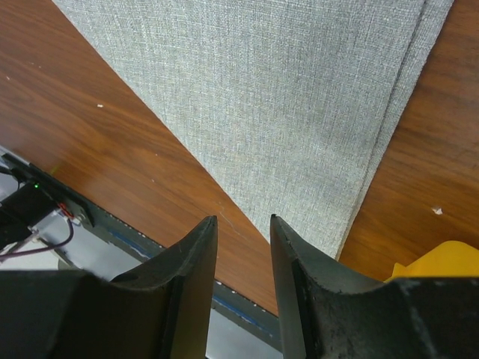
Seen from the wrist camera, the cloth at (285, 95) is offset from the fingertips by two centimetres to the right.
Relative to the camera, the cloth at (285, 95) sits at a depth of sixteen centimetres.
